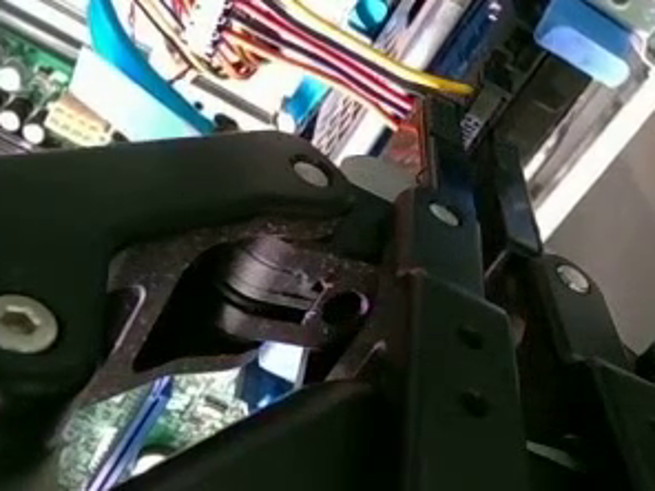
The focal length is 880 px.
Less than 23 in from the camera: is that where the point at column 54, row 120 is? Yes
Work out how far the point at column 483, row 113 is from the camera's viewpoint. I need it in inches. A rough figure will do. 6 in
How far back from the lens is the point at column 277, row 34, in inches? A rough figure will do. 6 in
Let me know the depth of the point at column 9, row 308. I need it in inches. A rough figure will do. 3 in
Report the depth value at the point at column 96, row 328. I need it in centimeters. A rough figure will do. 8 cm
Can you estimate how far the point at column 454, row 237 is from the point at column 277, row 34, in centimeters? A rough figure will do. 6 cm
